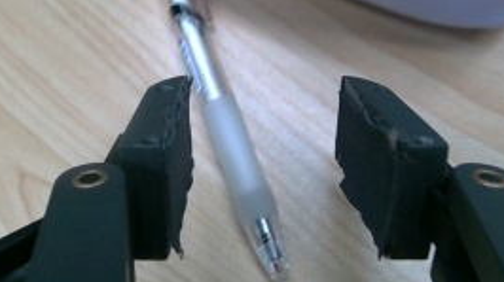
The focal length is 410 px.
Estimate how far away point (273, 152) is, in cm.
12.7
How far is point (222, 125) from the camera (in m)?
0.132
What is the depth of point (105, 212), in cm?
6.2
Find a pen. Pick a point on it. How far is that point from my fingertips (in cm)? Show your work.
Where the fingertips would meet: at (264, 120), depth ≈ 11.2 cm
Pen: at (249, 190), depth ≈ 12.0 cm
Ahead = object depth - fingertip depth = 12.0 - 11.2 = 0.8 cm
Right of the fingertips ≈ -0.4 cm
Down from the fingertips ≈ 2.1 cm
Distance = √(ahead² + right² + down²) = √(0.8² + (-0.4)² + 2.1²) = 2.3 cm
